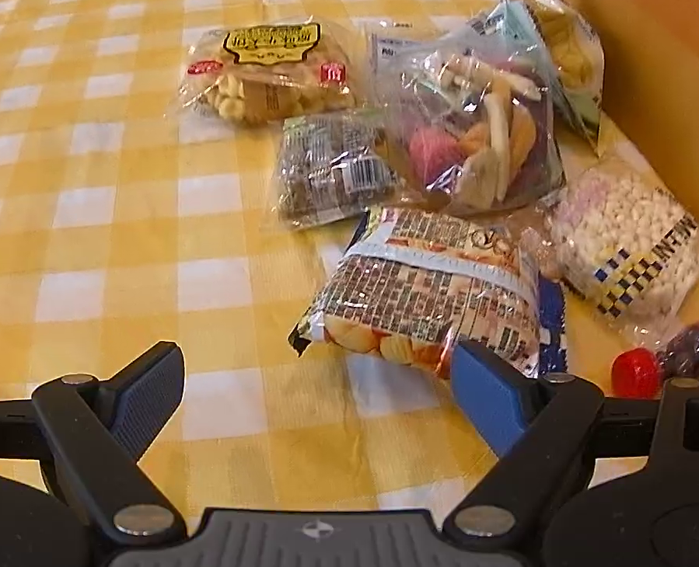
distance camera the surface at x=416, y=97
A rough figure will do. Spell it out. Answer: Two hundred fifty-five millimetres.
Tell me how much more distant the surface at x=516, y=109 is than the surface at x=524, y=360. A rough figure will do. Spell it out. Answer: Fifty-six millimetres.
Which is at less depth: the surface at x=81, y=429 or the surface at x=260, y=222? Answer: The surface at x=81, y=429.
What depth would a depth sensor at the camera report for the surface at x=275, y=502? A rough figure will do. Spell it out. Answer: One hundred ninety-three millimetres.
